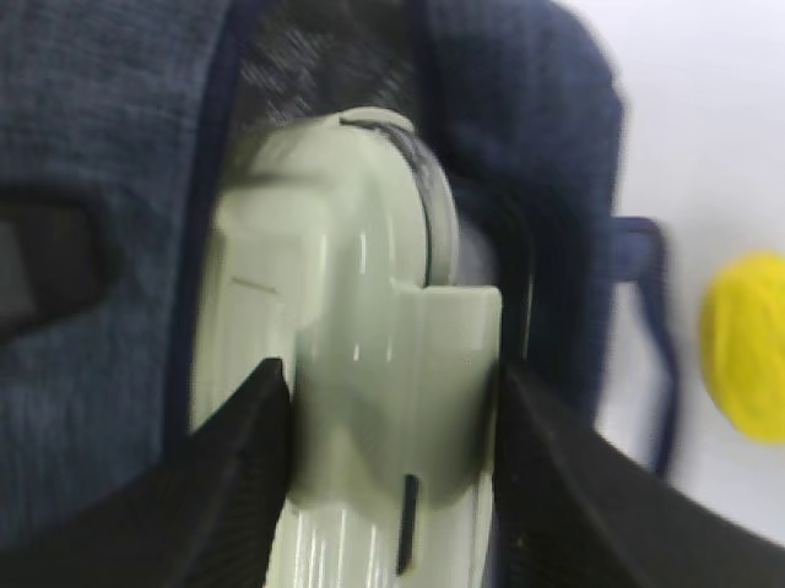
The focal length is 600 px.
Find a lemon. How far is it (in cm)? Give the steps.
Pixel: (748, 349)
Opposite edges: (742, 257), (742, 431)
Span in the image = 431 - 257 = 174 px
Real span ~ 6.6 cm
Distance from the camera = focal length * real span / span in the image = 600 * 6.6 / 174 = 22.8 cm
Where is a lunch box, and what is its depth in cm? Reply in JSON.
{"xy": [369, 344], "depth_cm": 10.2}
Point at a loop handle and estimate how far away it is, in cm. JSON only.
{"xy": [656, 344], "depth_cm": 27.7}
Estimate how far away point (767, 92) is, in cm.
25.9
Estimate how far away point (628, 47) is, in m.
0.29
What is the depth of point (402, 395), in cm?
10.1
